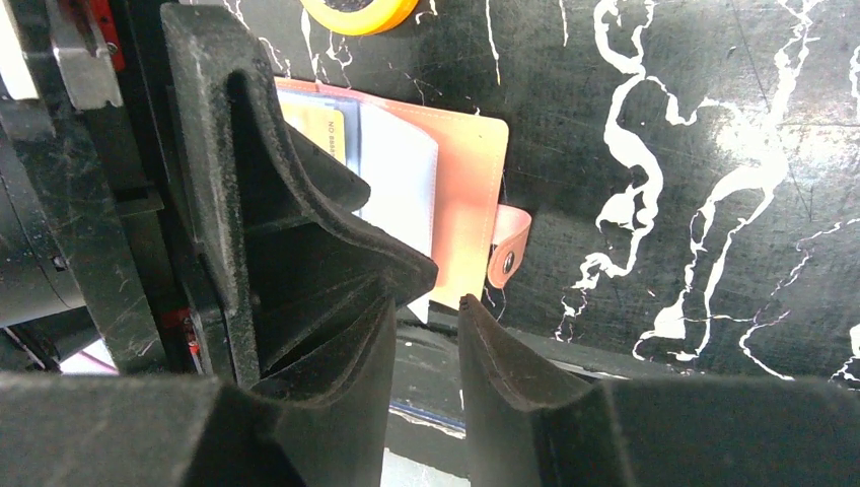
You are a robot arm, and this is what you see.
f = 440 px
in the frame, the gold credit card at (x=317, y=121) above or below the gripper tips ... above
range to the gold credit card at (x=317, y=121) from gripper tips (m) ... 0.118
